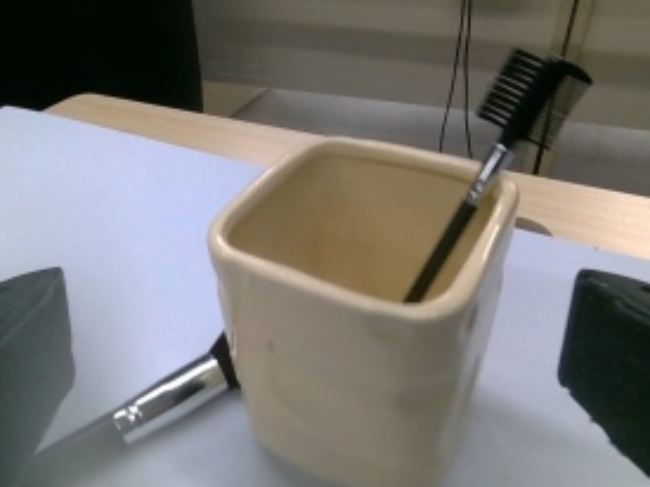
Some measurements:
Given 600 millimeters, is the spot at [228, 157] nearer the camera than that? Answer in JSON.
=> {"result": true}
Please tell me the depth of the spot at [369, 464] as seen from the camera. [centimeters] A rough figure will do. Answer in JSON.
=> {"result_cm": 17}
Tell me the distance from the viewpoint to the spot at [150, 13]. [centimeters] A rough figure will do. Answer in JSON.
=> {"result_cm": 117}
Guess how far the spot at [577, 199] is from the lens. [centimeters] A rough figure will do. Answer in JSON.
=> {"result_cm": 39}
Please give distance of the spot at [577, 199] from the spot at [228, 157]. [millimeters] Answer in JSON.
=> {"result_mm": 283}
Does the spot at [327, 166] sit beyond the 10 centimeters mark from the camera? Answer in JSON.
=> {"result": true}
